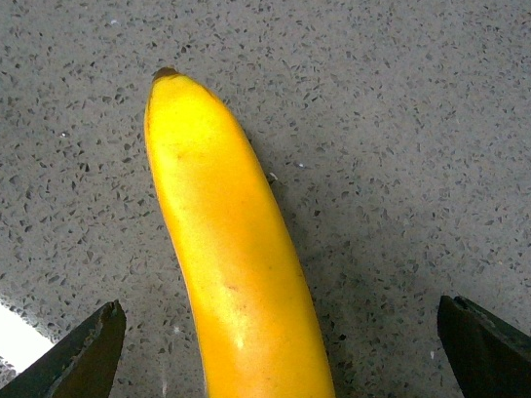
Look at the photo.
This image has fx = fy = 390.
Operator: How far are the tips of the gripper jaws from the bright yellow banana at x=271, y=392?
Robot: 2.0 cm
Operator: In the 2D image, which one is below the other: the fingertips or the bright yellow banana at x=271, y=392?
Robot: the bright yellow banana at x=271, y=392
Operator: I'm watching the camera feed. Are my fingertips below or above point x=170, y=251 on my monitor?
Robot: below
